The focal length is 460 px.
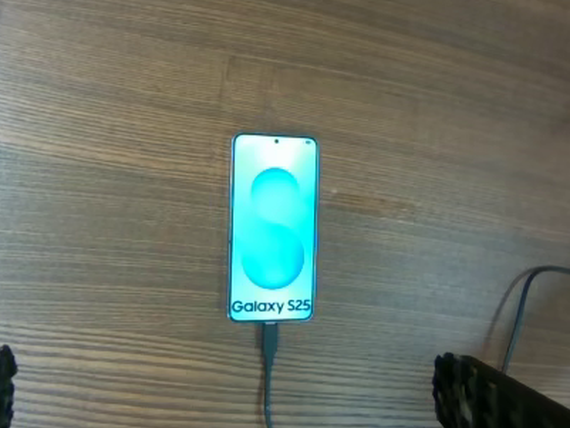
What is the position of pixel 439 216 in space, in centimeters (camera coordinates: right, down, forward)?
(13.4, 0.2, 42.0)

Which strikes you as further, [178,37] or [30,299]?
[178,37]

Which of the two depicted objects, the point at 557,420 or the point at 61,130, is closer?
the point at 557,420

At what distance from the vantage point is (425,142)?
1.355 ft

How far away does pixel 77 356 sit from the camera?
319mm

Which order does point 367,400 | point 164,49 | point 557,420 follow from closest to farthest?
1. point 557,420
2. point 164,49
3. point 367,400

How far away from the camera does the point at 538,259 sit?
0.458 metres

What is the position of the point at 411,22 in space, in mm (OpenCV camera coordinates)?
(107, -164, 406)

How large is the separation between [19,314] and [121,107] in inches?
6.49

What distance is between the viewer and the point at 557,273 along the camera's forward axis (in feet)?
1.532

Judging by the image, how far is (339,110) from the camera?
0.384m

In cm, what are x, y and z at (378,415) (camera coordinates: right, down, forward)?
(7.9, 17.3, 40.5)

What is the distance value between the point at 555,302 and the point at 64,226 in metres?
0.446

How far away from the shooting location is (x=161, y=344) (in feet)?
1.114

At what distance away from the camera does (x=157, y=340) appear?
0.338 m

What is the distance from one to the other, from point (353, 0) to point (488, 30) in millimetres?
134

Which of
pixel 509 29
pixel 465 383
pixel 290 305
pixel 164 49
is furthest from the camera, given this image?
pixel 509 29

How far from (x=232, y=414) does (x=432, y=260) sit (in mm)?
214

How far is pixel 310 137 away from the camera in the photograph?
0.375 meters

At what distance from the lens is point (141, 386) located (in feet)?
1.100

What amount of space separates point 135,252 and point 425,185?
0.251m

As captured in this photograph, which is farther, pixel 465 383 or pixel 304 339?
pixel 304 339

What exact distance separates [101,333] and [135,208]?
0.095 meters
